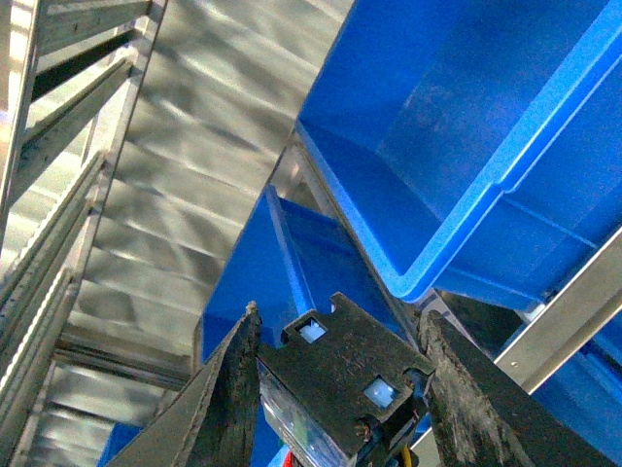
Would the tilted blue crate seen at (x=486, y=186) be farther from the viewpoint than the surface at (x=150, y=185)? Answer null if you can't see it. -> no
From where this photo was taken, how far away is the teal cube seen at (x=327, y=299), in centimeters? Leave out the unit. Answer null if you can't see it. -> null
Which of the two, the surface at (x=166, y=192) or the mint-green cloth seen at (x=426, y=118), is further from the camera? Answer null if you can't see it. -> null
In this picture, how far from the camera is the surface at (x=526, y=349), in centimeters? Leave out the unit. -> 39
